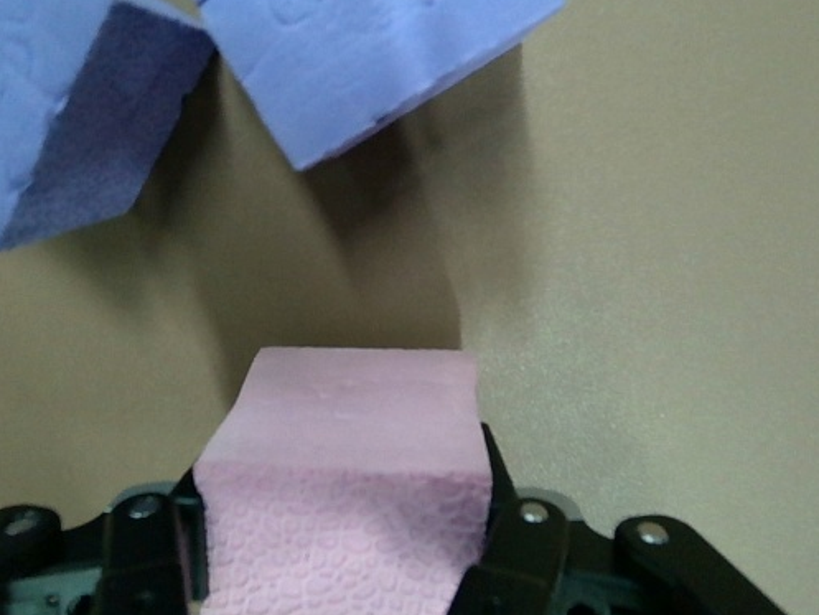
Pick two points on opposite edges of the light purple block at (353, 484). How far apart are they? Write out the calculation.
Real size ≈ 5.6 cm
Edge pixels: (196, 484), (490, 484)
Size in the image = 490 - 196 = 294 px
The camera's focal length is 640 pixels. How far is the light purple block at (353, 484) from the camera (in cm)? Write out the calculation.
Distance from the camera = focal length × real size / size in the image = 640 × 5.6 / 294 = 12.2 cm
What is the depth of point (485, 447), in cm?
13.0
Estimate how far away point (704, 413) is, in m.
0.189
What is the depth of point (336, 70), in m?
0.117
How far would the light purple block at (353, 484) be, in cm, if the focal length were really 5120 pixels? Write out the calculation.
Distance from the camera = focal length × real size / size in the image = 5120 × 5.6 / 294 = 97.5 cm
